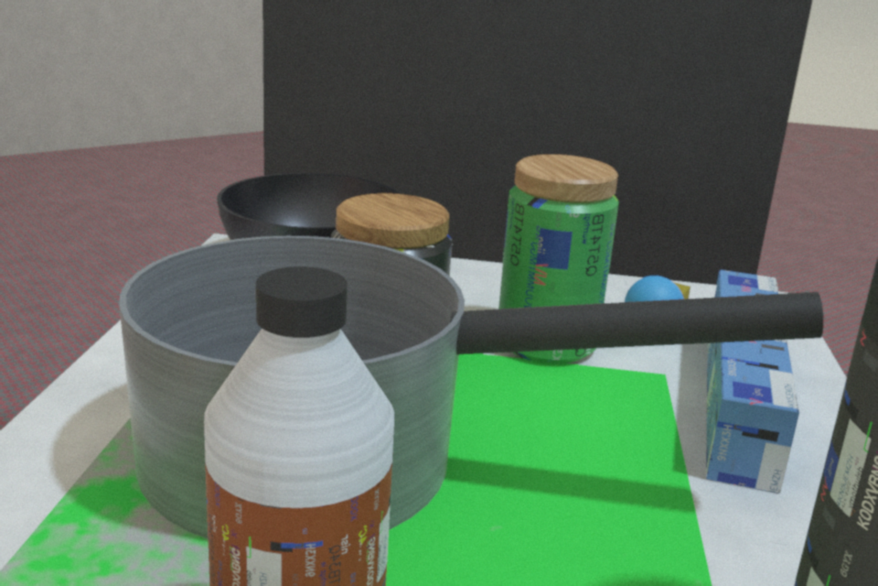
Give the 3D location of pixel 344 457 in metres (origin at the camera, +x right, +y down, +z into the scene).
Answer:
(-0.031, 0.053, 0.308)

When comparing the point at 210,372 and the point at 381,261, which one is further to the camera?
the point at 381,261

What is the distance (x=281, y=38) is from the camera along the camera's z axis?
3.120 ft

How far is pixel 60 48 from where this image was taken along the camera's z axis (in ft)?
10.878

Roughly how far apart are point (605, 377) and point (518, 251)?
0.101 m

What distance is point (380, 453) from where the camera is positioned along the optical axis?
1.057 ft

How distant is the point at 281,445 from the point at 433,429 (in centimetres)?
16.5

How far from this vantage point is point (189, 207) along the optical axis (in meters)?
2.926

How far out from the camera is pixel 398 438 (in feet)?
1.442

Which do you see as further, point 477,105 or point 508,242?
point 477,105

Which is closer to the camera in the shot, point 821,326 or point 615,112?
point 821,326

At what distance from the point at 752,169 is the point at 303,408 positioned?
744mm

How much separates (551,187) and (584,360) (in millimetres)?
128

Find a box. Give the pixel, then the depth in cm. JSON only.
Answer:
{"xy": [749, 401], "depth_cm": 49.7}

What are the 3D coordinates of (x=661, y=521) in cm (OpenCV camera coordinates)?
(11.2, 11.5, 48.0)

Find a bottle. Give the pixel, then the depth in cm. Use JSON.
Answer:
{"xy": [299, 448], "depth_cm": 30.4}

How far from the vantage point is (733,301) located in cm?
44.3

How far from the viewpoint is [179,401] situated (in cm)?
42.0

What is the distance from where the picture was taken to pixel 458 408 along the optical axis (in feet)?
1.880
